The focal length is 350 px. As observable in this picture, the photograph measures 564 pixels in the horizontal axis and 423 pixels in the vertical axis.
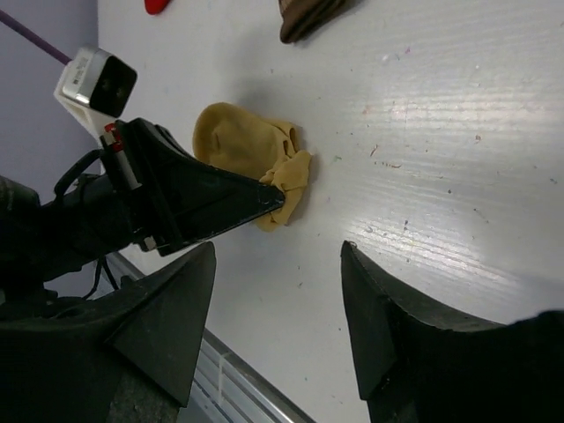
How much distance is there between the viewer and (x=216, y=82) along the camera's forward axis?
35.5 cm

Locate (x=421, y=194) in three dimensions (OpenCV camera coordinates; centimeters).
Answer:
(7.8, -0.9, 20.3)

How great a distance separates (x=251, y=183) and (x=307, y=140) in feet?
0.180

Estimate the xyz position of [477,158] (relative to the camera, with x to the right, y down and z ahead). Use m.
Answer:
(0.098, -0.027, 0.179)

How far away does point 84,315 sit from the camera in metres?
0.074

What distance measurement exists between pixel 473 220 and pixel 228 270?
0.249 metres

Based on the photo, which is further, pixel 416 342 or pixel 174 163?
pixel 174 163

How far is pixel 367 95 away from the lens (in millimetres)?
226

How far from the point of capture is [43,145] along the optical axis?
633mm

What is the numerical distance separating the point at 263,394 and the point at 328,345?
0.113 meters

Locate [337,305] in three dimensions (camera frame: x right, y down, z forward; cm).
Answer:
(3.6, 7.1, 25.7)

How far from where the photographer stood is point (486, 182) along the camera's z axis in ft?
0.581

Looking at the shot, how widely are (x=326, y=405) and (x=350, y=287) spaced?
0.191m

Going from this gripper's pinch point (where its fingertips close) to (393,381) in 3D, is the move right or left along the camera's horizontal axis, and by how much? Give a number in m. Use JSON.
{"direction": "right", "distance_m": 0.028}

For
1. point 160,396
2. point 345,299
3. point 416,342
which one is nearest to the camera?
point 416,342

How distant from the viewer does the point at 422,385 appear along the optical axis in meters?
0.060

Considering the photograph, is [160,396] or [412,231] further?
[412,231]

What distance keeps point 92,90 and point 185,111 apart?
0.168 meters

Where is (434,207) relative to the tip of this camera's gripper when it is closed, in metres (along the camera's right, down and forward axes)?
(0.089, -0.020, 0.048)

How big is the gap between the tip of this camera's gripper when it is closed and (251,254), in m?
0.186

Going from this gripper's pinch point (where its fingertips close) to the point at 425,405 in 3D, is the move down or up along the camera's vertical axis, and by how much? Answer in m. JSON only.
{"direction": "down", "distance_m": 0.019}

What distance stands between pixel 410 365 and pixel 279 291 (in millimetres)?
245

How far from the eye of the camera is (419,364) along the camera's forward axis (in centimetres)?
6.0

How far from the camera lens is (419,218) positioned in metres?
0.205

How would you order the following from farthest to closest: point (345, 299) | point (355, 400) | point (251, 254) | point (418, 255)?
point (251, 254) → point (355, 400) → point (418, 255) → point (345, 299)

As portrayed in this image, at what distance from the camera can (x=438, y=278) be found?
0.199 metres
